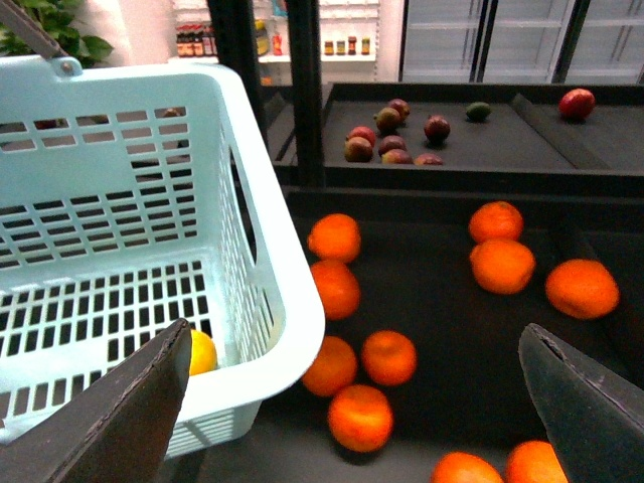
In three-dimensional space, how far apart are pixel 183,343 and the basket at 273,302? [centimetres] Answer in JSON.
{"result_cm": 10.6}
Can you tell me whether the basket at 273,302 or pixel 225,265 is closer to the camera? Answer in JSON.
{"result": "basket at 273,302"}
How far back from the lens is pixel 305,58? [centimetres] Answer in JSON.
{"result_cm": 45.6}
